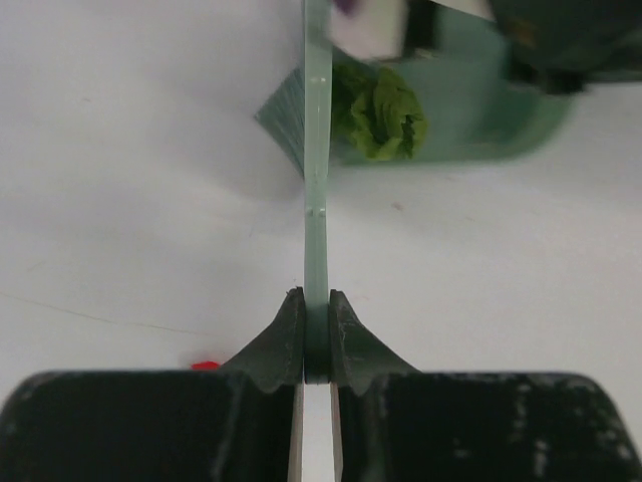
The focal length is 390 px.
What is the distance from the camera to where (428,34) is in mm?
132

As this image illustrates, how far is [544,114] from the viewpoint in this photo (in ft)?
0.718

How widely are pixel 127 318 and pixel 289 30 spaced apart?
0.747ft

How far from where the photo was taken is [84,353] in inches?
11.55

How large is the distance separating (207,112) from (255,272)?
109 mm

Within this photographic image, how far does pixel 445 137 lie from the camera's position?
0.741 ft

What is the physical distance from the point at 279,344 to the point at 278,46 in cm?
20.6

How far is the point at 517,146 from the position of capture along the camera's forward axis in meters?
0.234

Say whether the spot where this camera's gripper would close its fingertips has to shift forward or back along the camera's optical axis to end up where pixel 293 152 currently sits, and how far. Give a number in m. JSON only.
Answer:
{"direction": "forward", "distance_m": 0.100}

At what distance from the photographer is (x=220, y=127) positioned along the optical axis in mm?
250

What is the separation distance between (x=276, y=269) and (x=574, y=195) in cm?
19.7

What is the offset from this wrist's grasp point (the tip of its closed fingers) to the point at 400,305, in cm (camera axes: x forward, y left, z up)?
(11.6, -5.3, -2.3)

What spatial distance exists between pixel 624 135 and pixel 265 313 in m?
0.254

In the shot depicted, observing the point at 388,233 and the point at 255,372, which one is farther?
the point at 388,233

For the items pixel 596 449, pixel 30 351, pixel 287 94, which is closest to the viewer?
pixel 596 449

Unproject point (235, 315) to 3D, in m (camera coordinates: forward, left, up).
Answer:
(0.277, 0.065, -0.049)

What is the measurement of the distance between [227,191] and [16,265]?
173mm

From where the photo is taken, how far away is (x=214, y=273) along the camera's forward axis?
0.271 meters

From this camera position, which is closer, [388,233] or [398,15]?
[398,15]

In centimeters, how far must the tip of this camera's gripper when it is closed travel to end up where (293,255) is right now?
11.7

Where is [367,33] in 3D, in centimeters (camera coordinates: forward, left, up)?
(12.5, -1.3, 6.9)

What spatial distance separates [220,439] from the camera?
4.0cm

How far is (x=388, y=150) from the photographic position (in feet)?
0.712

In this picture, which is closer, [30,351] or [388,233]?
[388,233]

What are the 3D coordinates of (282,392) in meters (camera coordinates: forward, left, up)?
(0.066, 0.008, -0.025)

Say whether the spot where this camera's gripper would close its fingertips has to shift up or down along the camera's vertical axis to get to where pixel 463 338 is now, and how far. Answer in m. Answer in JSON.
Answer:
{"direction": "down", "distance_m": 0.046}

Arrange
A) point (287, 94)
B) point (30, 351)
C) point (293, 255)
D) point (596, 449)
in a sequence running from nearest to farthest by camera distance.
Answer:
point (596, 449) < point (287, 94) < point (293, 255) < point (30, 351)
